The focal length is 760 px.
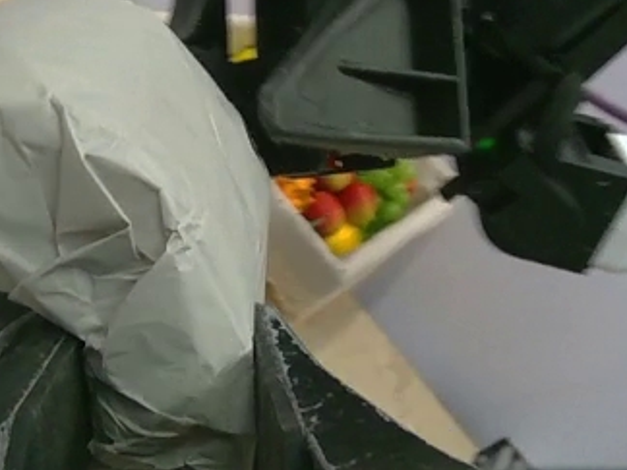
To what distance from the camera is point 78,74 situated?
4.60 inches

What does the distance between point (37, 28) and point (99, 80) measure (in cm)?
1.8

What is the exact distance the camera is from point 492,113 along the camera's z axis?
0.358 metres

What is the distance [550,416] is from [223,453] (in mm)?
821

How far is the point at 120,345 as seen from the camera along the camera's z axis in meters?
0.112

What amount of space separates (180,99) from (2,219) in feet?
0.147

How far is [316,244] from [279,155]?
22.2cm

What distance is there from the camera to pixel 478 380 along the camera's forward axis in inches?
35.53

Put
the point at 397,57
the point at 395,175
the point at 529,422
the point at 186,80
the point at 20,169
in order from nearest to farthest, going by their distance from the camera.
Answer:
the point at 20,169 < the point at 186,80 < the point at 397,57 < the point at 395,175 < the point at 529,422

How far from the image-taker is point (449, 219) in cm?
87.7

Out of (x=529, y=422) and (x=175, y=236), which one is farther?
(x=529, y=422)

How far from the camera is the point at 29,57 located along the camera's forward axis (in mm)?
115

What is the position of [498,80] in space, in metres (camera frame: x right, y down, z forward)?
(0.083, -0.071, 0.354)

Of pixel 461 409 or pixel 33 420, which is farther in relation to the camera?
pixel 461 409

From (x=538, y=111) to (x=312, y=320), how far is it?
1.570 feet

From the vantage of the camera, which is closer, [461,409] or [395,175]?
[395,175]

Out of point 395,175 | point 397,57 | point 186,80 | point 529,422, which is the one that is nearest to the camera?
point 186,80

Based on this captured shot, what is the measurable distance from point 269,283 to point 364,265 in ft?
0.228

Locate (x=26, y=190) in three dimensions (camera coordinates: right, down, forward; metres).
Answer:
(-0.042, -0.006, 0.107)

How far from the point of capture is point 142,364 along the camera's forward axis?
113 millimetres

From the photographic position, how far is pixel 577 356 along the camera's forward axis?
0.856m

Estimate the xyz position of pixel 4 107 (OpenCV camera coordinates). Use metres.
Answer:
(-0.045, -0.018, 0.104)

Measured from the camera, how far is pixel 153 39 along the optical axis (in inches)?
5.79
